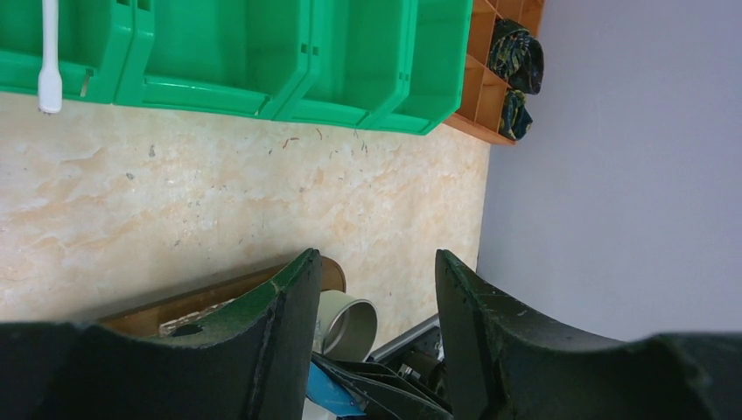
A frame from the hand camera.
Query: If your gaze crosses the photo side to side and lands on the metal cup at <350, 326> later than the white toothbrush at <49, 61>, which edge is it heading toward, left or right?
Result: right
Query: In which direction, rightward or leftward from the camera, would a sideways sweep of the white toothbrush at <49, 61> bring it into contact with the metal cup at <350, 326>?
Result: rightward
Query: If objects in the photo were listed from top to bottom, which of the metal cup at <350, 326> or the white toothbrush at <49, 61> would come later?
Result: the metal cup
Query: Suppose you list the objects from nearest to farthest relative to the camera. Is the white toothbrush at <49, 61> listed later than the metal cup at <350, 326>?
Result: no
